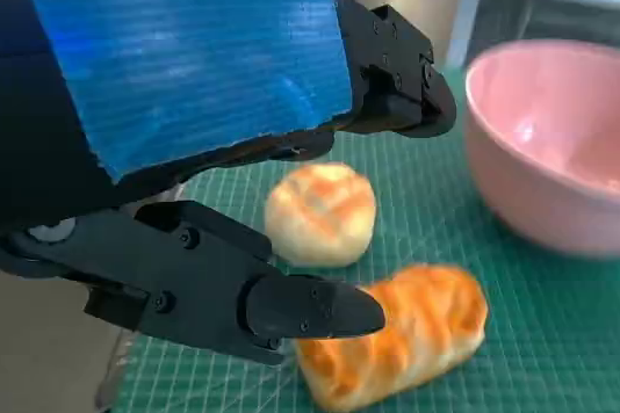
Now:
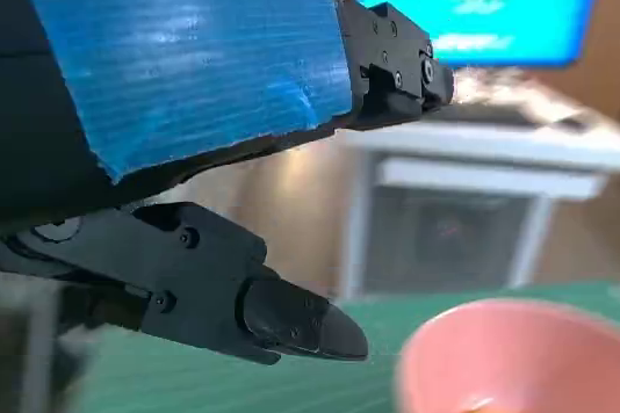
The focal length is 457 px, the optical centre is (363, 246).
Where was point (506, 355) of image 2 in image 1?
[587, 95]
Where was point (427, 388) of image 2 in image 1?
[507, 106]
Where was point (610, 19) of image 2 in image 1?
out of view
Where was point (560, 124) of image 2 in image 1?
out of view
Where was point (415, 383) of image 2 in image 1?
[496, 94]
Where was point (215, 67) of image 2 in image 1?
on the gripper
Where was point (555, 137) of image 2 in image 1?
out of view
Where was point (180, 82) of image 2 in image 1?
on the gripper
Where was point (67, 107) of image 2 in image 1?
on the gripper
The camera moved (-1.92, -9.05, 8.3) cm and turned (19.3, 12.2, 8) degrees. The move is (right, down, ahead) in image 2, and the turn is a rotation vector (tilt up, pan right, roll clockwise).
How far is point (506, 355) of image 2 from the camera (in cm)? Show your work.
Match in image 1: (587, 95)
Lens distortion: small
Without the rotation = (587, 95) rotated by (-19.3, -12.2, -8) degrees = (457, 239)
Parallax in y = 239 - 355 = -116 px
Pixels from centre = 239 - 246 = -7 px
Depth = (focal length · move down - pixels from centre · move ahead) / parallax = (457 · (-9.05) - (-7) · 8.3) / (-116) = (-4135.85 - (-58.1)) / (-116) = -4077.75 / (-116) = 35.2 cm
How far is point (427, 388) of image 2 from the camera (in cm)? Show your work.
Match in image 1: (507, 106)
Lens distortion: small
Without the rotation = (507, 106) rotated by (-19.3, -12.2, -8) degrees = (392, 256)
Parallax in y = 256 - 388 = -132 px
Pixels from centre = 256 - 246 = 10 px
Depth = (focal length · move down - pixels from centre · move ahead) / parallax = (457 · (-9.05) - 10 · 8.3) / (-132) = (-4135.85 - 83) / (-132) = -4218.85 / (-132) = 32.0 cm
